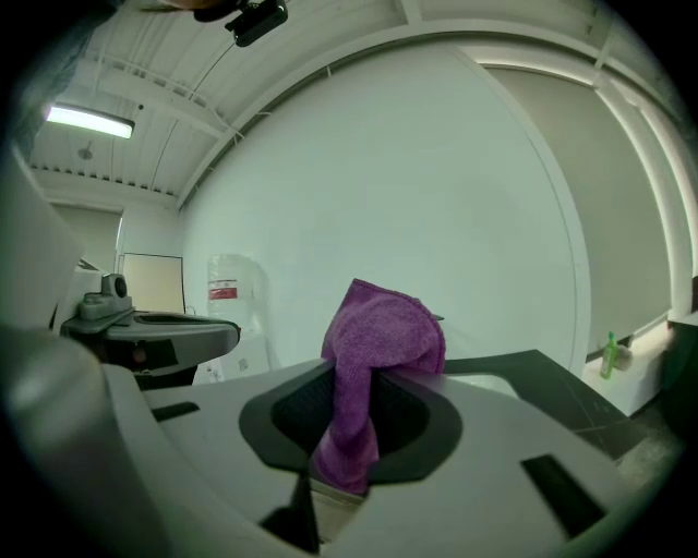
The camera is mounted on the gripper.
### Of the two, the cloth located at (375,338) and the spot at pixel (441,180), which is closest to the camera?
the cloth located at (375,338)

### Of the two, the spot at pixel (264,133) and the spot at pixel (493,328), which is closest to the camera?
the spot at pixel (493,328)

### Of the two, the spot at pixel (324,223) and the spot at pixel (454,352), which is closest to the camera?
the spot at pixel (454,352)

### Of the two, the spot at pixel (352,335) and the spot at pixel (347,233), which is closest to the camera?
the spot at pixel (352,335)

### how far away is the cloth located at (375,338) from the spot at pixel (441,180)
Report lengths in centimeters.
65.5 centimeters

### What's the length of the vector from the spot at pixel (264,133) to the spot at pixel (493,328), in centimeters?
193.7 centimeters

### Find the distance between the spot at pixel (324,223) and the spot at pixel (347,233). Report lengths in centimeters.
13.4 centimeters

